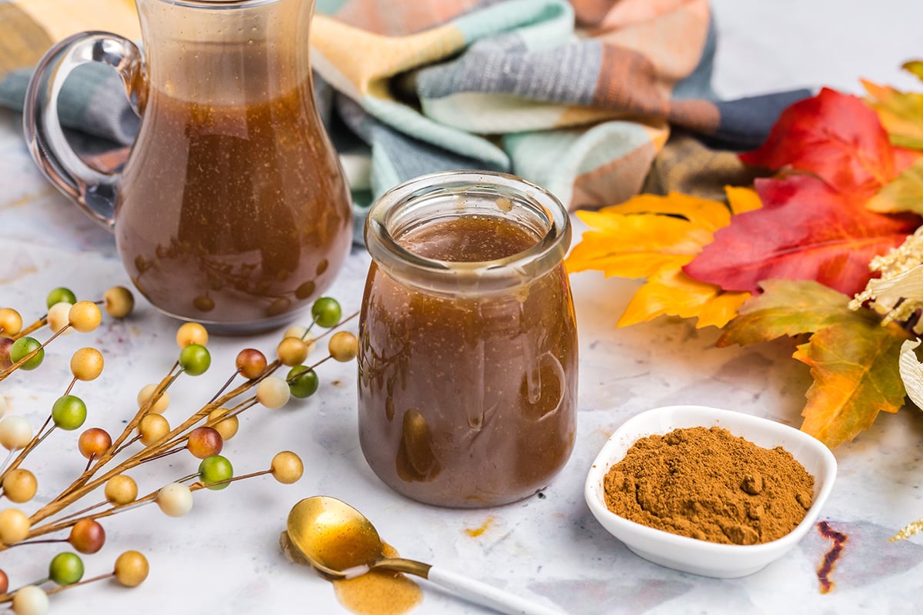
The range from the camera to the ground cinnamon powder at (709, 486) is 19.3 inches.
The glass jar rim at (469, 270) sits 18.4 inches from the camera.
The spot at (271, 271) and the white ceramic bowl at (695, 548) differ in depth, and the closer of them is the white ceramic bowl at (695, 548).
